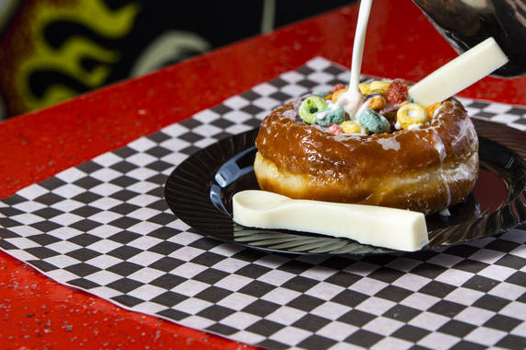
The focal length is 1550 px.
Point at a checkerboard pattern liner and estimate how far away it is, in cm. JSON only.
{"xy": [400, 297], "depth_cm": 60.6}
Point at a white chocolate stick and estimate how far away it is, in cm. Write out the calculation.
Pixel: (331, 219)
Edge pixels: (232, 204), (427, 235)
Size in the image = √((427 − 232)² + (235 − 204)²) = 197 px
Real size ≈ 8.1 cm
Distance from the camera = focal length × real size ÷ size in the image = 1550 × 8.1 ÷ 197 = 63.7 cm
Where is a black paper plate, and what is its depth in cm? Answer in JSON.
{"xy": [473, 217], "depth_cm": 67.1}
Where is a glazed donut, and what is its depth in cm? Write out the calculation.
Pixel: (370, 160)
Edge pixels: (256, 160), (479, 162)
Size in the image = √((479 − 256)² + (162 − 160)²) = 223 px
Real size ≈ 9.6 cm
Distance from the camera = focal length × real size ÷ size in the image = 1550 × 9.6 ÷ 223 = 66.7 cm
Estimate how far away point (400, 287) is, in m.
0.614
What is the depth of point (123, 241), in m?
0.664
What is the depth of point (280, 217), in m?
0.645
